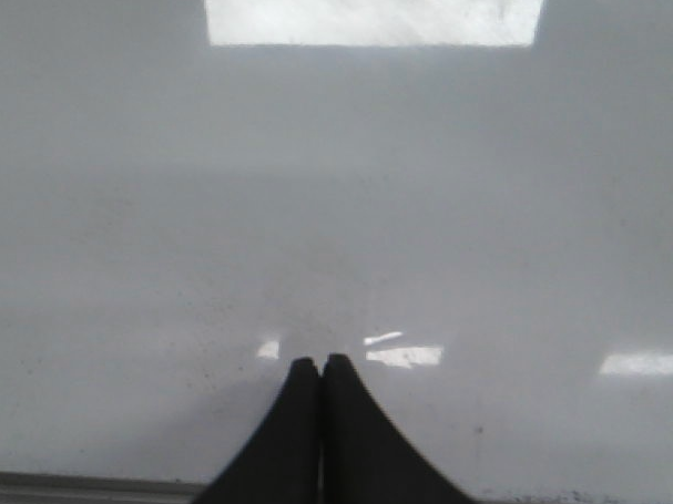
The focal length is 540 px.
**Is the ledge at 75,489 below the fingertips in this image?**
Yes.

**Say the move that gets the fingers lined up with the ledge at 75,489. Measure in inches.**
Left by 2.5 inches and down by 1.3 inches.

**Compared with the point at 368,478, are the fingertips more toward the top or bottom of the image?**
Top.

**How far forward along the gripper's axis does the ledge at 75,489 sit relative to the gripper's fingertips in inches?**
0.4 inches.

